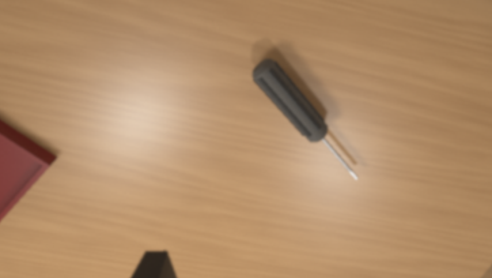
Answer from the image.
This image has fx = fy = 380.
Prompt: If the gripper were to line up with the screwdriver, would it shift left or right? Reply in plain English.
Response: My answer: left.

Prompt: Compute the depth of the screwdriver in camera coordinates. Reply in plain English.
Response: Roughly 286 millimetres from the viewpoint.

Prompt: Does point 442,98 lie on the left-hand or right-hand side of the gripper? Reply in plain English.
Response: It's right for point 442,98.

